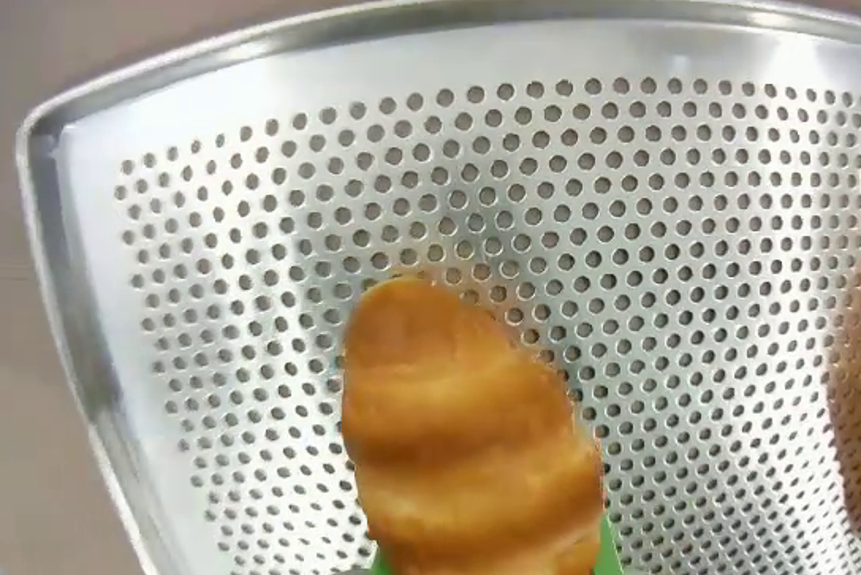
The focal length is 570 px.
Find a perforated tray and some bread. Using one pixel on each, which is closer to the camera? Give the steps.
Perforated tray: at (689, 187), depth ≈ 15.5 cm
Bread: at (478, 466), depth ≈ 10.5 cm
Comparison: 10.5 < 15.5
Closer: bread
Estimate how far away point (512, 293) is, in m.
0.163
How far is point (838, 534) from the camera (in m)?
0.213
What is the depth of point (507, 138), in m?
0.149
